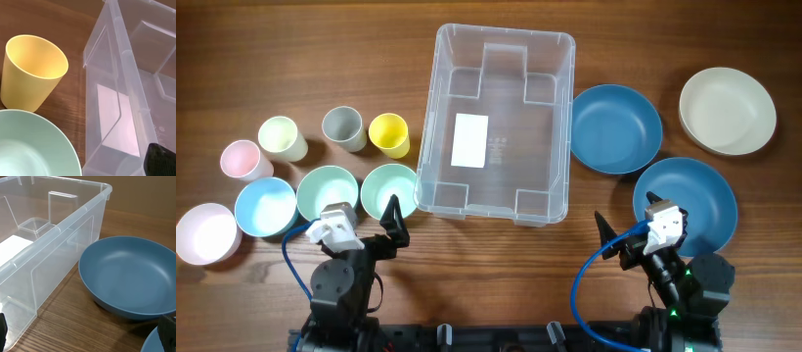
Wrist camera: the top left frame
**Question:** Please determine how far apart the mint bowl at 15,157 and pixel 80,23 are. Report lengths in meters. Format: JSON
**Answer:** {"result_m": 0.400}

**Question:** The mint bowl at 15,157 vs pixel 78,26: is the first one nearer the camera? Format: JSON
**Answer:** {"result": true}

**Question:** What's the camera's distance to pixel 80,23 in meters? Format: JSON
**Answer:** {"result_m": 0.553}

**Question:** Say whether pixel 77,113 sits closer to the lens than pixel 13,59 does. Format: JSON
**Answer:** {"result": false}

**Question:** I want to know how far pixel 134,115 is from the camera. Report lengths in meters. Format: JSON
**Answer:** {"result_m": 0.190}

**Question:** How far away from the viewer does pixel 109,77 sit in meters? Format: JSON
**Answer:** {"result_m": 0.298}

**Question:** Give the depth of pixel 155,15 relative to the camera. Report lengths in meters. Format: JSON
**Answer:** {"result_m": 0.439}

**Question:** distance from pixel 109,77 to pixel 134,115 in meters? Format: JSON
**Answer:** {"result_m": 0.114}

